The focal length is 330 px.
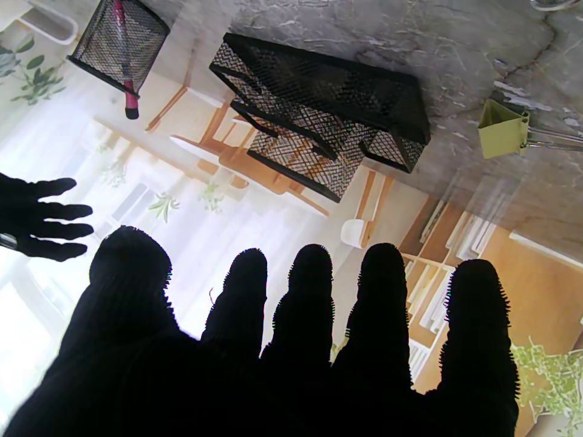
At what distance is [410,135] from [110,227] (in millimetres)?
640

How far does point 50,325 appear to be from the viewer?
642mm

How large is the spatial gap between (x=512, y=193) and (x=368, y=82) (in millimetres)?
217

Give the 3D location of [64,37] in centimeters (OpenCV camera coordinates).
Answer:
(-60.9, -48.5, 89.5)

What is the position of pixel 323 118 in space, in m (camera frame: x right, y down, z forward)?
(0.027, -0.085, 0.284)

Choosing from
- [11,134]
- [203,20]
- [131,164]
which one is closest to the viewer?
[203,20]

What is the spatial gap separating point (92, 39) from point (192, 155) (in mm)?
316

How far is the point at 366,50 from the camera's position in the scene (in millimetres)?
238

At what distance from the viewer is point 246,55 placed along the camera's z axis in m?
0.331

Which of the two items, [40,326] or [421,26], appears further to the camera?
[40,326]

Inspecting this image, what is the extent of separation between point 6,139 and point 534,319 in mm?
1193

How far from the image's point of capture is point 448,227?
1.718 ft

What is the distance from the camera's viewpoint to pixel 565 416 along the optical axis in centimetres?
42.7

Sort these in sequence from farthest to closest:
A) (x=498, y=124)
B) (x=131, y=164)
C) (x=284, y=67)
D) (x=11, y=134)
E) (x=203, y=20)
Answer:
(x=11, y=134) → (x=131, y=164) → (x=203, y=20) → (x=284, y=67) → (x=498, y=124)

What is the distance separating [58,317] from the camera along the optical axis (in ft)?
2.114

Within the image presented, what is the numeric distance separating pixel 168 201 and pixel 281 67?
455 mm

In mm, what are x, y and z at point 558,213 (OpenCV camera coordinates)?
(276, -5, 336)

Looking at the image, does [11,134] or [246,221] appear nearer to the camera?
[246,221]

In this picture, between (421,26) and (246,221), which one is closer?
(421,26)

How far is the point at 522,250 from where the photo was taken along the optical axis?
0.490 m

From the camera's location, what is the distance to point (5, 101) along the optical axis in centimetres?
89.2

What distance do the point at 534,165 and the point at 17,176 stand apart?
3.343 ft

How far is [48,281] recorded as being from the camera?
2.239 feet
